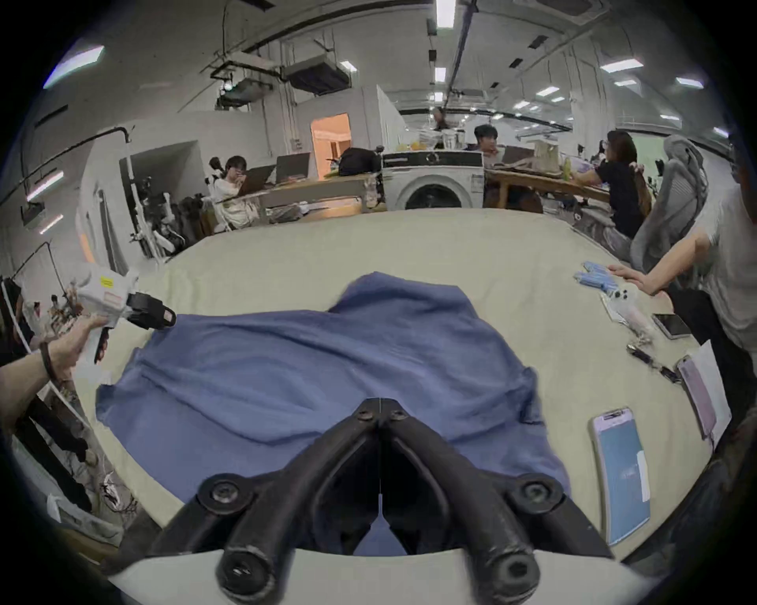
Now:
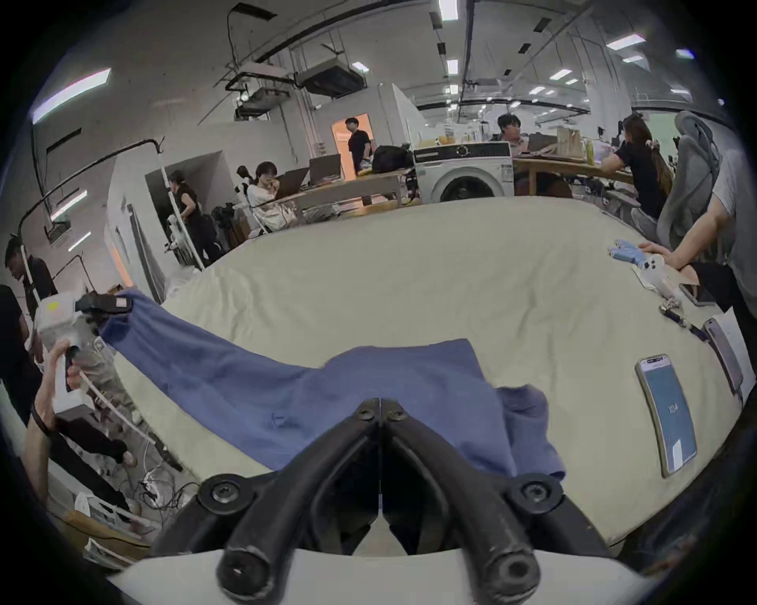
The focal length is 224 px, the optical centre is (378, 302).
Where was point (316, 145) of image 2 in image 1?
[293, 141]
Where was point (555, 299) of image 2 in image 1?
[506, 335]
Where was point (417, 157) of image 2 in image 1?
[386, 162]
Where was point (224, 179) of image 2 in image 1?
[196, 170]
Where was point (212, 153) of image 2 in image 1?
[188, 142]
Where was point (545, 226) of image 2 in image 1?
[509, 243]
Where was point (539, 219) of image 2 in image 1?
[504, 234]
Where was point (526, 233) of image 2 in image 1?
[486, 250]
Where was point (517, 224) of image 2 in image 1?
[478, 240]
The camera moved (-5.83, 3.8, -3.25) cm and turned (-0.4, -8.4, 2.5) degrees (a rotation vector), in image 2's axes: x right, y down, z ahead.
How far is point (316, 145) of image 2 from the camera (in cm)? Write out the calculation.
Match in image 1: (293, 141)
Lens distortion: too large to triangulate
Depth ~ 509.0 cm
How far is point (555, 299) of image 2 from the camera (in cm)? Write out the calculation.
Match in image 1: (506, 335)
Lens distortion: too large to triangulate
Depth ~ 27.1 cm
